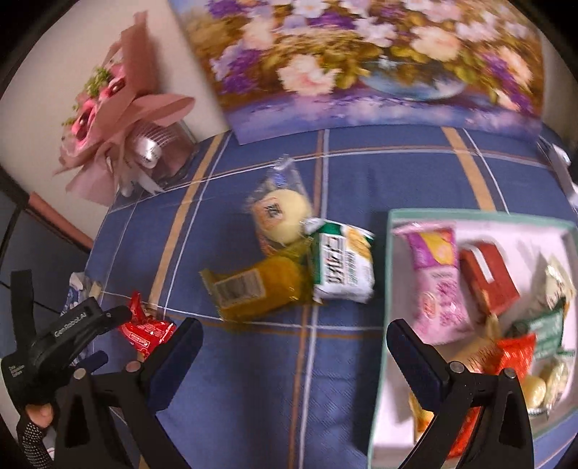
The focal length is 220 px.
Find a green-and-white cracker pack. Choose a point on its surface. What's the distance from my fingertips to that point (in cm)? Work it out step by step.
Where the fingertips would meet: at (294, 314), depth ≈ 12.9 cm
Green-and-white cracker pack: at (343, 267), depth ≈ 16.8 cm
Ahead = object depth − fingertip depth = 16.8 − 12.9 = 3.9 cm
Right of the fingertips ≈ 3.8 cm
Down from the fingertips ≈ -2.6 cm
Total distance = √(ahead² + right² + down²) = √(3.9² + 3.8² + (-2.6)²) = 6.0 cm
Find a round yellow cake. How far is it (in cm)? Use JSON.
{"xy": [284, 217], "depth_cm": 19.9}
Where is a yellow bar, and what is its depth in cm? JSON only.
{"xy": [260, 289], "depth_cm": 17.3}
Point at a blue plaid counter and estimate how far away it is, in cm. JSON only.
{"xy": [253, 379], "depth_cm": 18.3}
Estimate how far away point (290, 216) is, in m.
0.200
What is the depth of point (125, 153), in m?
0.252
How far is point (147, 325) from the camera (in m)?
0.212
